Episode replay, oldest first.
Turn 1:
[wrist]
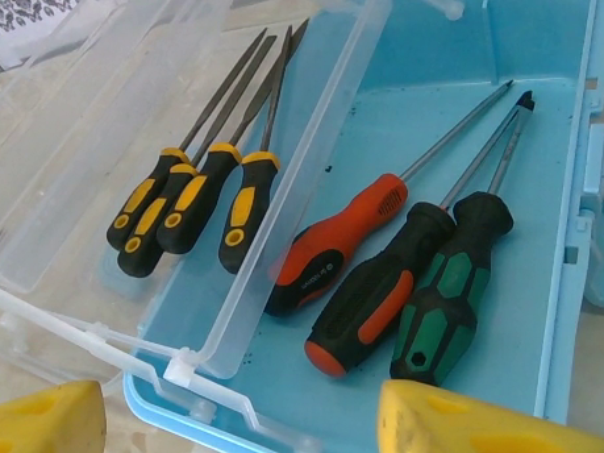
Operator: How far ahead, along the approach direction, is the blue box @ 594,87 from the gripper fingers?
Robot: 132mm
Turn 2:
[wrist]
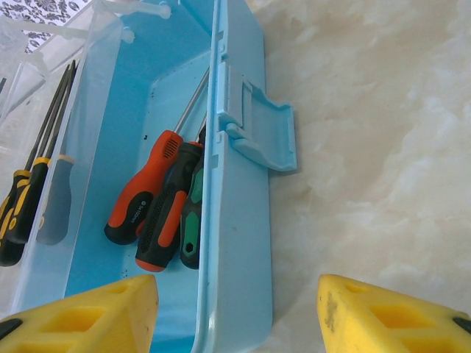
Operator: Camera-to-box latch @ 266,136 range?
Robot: 191mm
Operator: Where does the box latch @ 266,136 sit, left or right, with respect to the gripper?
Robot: right
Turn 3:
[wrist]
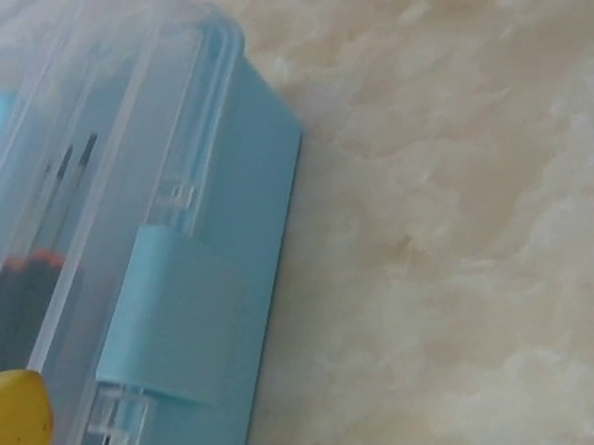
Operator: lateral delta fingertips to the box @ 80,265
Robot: left 73mm
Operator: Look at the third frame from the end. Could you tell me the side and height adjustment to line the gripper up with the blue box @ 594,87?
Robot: right 139mm / up 29mm
